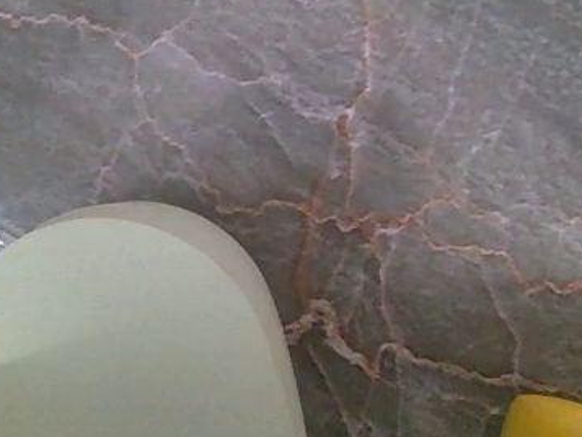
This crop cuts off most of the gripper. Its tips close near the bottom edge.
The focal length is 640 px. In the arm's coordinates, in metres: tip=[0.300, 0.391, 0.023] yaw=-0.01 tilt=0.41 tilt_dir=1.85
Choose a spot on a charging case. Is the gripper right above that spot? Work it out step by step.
Charging case: pixel (126, 403)
Spot straight below the gripper: (248, 425)
Gap right in the image ~ -0.011 m
Gap up in the image ~ 0.012 m
Image right, in the arm's axes = (cos(yaw), sin(yaw)) = (cos(-0.01), sin(-0.01)) = (1.000, -0.010)
Image up, in the arm's axes = (-sin(yaw), cos(yaw)) = (0.010, 1.000)
Move = gap right * image right + gap up * image up = -0.011 * (1.000, -0.010) + 0.012 * (0.010, 1.000) = (-0.011, 0.012) m
Target = tip + move = (0.300, 0.391) + (-0.011, 0.012) = (0.289, 0.403) m
Length of the move = sqrt((-0.011)**2 + 0.012**2) = 0.016 m
Lined up (within 0.02 m)? 0.016 < 0.02, so yes
